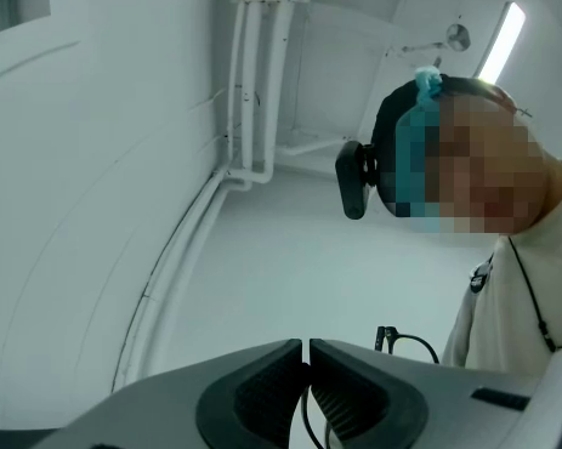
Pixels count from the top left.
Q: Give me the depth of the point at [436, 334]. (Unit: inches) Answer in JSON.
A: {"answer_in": 39.6}
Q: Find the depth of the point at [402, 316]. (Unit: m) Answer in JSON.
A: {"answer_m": 1.125}
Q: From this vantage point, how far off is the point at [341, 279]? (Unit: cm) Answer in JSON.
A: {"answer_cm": 132.0}
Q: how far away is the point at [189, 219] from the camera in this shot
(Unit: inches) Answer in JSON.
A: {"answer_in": 48.5}
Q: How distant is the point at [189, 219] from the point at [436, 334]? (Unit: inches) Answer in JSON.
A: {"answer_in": 83.0}
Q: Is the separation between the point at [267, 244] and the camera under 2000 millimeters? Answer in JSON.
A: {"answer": true}
